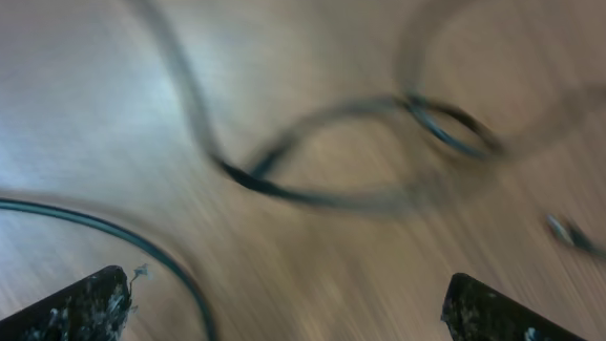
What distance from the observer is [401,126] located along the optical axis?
24.4 centimetres

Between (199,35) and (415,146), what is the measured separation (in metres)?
0.164

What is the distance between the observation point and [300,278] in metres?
0.222

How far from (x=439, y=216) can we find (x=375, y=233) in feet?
0.170

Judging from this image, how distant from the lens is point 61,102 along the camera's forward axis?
0.618ft

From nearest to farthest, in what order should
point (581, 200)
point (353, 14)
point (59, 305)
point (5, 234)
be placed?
point (59, 305)
point (5, 234)
point (353, 14)
point (581, 200)

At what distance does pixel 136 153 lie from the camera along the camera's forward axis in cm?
19.8

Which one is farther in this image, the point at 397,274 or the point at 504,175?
the point at 504,175

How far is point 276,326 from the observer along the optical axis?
0.711ft

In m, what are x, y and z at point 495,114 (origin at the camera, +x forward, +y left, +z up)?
(0.265, -0.148, 0.043)

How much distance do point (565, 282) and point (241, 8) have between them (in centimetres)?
32.3

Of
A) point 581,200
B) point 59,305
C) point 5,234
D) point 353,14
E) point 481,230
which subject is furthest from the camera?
point 581,200

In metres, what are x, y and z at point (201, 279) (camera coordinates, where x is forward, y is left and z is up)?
(0.206, 0.062, -0.067)

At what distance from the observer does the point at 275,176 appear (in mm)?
219

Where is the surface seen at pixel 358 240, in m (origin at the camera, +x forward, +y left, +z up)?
(0.233, -0.037, -0.048)

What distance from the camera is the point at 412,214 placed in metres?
0.244

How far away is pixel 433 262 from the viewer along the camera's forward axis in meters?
0.248

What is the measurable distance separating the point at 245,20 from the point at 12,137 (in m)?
0.151

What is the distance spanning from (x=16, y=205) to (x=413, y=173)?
246mm

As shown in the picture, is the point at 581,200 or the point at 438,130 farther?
the point at 581,200

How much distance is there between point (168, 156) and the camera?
0.203 m

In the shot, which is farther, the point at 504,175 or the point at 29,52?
the point at 504,175

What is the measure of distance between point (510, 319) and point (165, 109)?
19.5 cm
